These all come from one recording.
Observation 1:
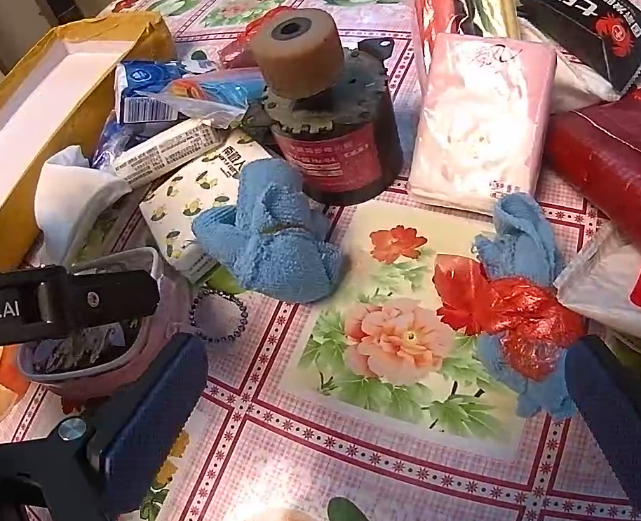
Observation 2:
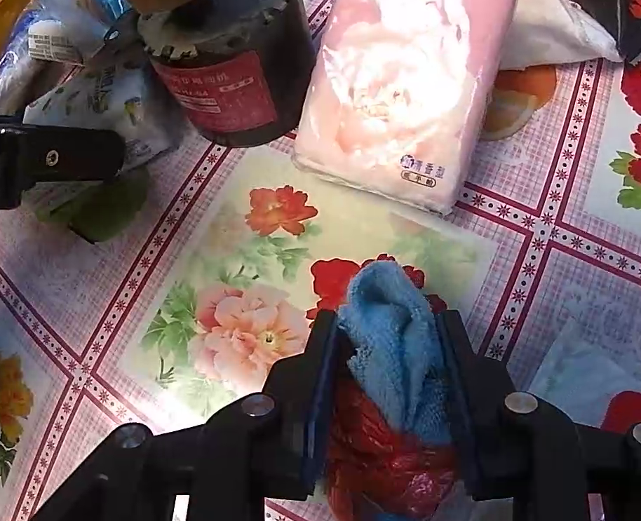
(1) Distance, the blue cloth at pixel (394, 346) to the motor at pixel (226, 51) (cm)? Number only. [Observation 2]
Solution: 9.4
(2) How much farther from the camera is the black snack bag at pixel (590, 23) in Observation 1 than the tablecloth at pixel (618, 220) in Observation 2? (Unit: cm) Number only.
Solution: 5.9
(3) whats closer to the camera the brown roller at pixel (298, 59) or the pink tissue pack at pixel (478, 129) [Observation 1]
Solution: brown roller
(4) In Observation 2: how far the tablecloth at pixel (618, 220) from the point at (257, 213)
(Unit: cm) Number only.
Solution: 13.2
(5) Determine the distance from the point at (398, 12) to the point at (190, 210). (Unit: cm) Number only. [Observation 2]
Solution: 10.3
